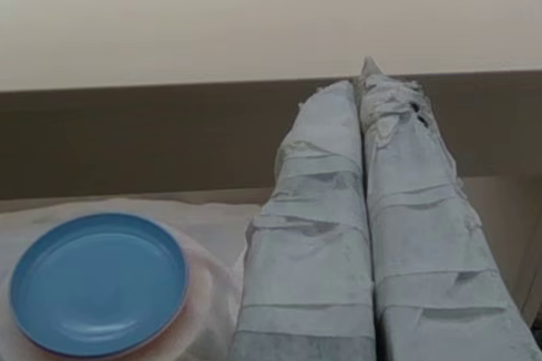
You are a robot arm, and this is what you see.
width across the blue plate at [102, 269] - 192 millimetres
